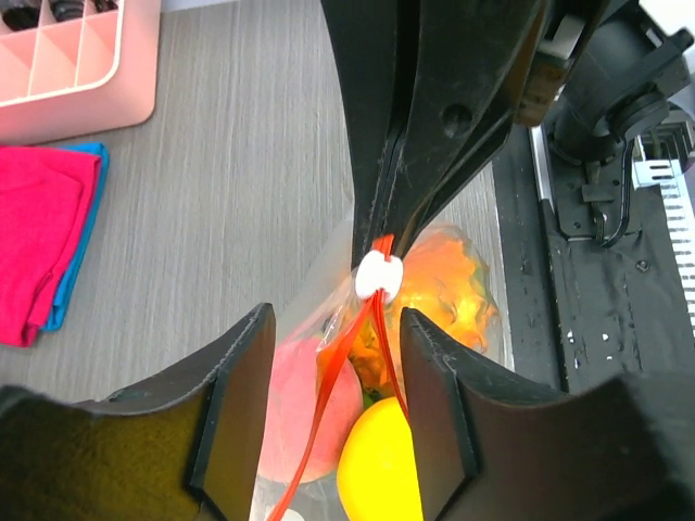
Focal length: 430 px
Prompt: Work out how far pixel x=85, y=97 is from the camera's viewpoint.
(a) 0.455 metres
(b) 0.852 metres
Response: (a)

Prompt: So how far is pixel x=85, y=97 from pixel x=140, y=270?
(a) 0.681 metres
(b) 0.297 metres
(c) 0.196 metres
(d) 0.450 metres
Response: (c)

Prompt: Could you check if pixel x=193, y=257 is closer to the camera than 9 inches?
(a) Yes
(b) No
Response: (b)

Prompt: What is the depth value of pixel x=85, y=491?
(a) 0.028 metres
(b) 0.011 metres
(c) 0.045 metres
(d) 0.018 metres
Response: (c)

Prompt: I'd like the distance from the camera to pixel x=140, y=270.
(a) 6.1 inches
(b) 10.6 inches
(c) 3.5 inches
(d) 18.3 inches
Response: (d)

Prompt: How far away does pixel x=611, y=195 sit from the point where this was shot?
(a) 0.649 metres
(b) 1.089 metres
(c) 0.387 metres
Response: (c)

